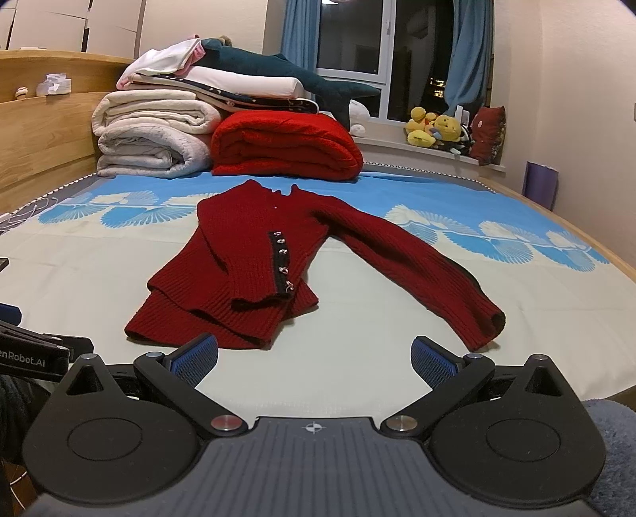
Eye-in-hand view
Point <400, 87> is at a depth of 2.08 m.
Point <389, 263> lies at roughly 0.48 m from the camera.
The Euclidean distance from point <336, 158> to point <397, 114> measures 1.57 m.
